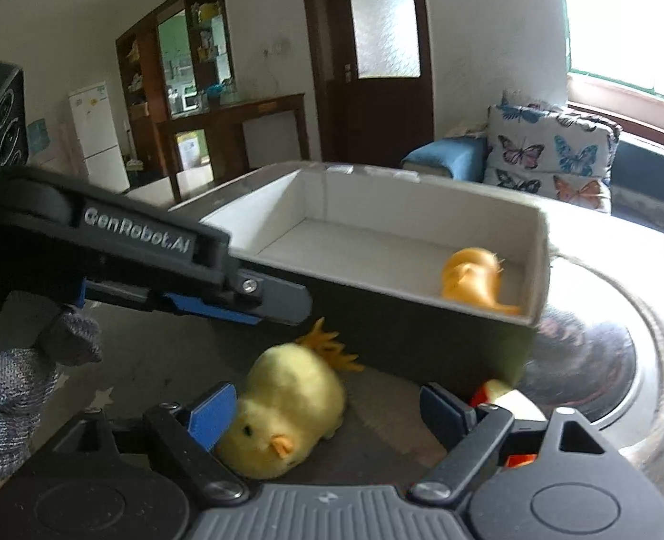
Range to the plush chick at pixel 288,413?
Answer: 15.4 centimeters.
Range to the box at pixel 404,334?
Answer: 19.9 centimeters.
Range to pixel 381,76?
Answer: 218.4 centimeters.
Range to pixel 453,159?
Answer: 124.8 centimeters.
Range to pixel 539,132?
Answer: 128.5 centimeters.
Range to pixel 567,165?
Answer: 123.4 centimeters.
